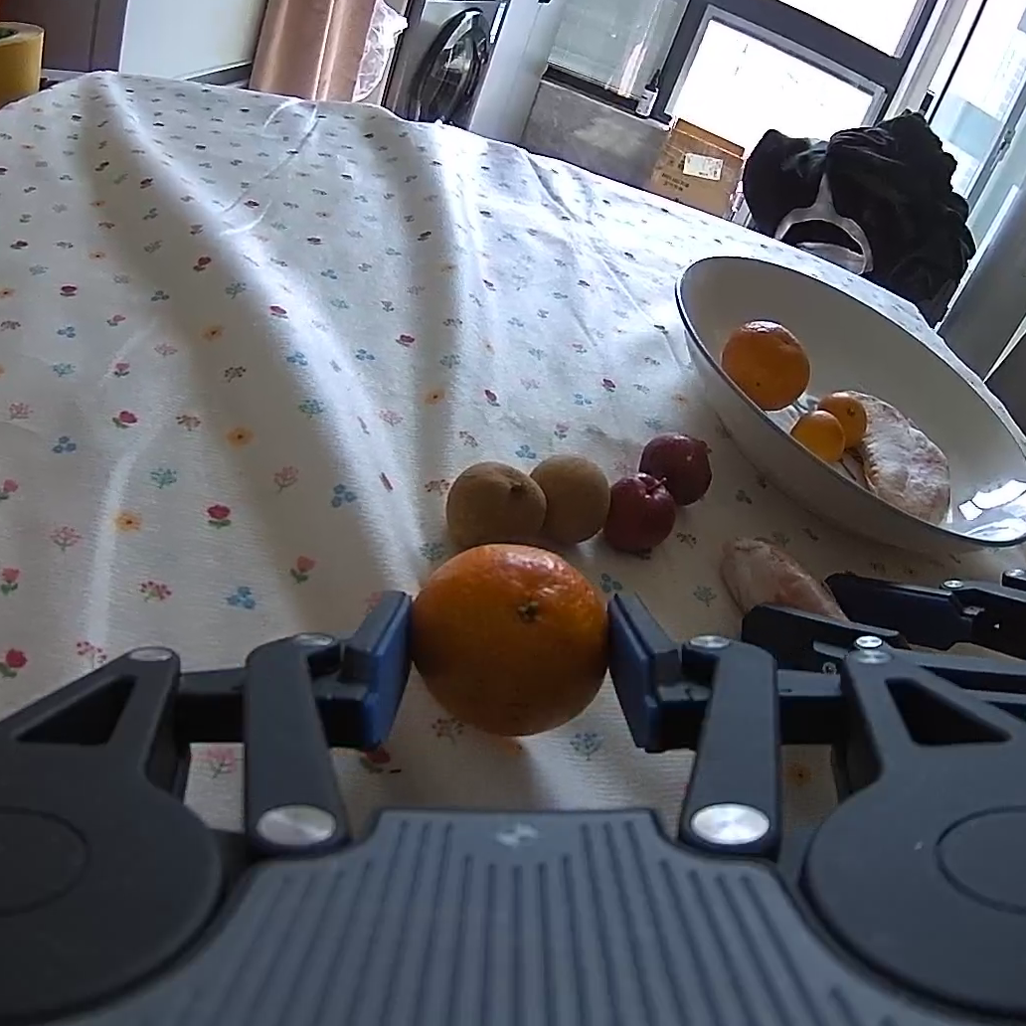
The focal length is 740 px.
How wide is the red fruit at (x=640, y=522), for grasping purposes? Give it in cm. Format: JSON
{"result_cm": 2.2}
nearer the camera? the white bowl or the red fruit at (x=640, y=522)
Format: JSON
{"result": "red fruit"}
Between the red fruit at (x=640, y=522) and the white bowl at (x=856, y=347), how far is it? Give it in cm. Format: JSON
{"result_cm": 23.2}
